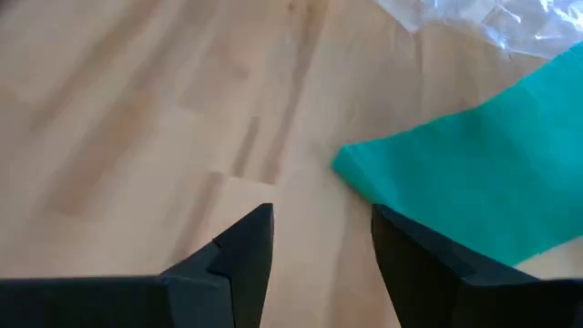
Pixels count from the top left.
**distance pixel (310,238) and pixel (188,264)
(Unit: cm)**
10.9 cm

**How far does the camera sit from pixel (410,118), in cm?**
20.8 cm

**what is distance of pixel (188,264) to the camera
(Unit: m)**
0.063 m

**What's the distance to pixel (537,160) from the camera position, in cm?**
19.2 cm

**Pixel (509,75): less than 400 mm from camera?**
yes

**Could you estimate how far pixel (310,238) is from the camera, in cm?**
16.6 cm

